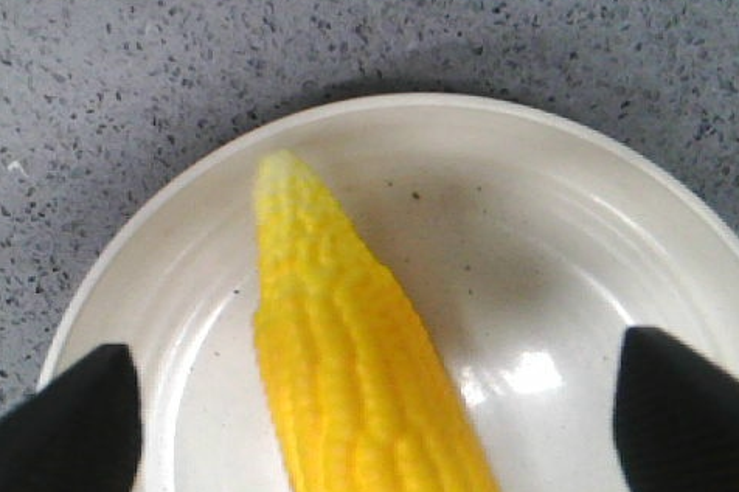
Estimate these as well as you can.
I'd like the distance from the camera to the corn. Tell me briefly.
The depth is 14.7 centimetres.
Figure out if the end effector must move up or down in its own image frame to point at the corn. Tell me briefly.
That's a move down.
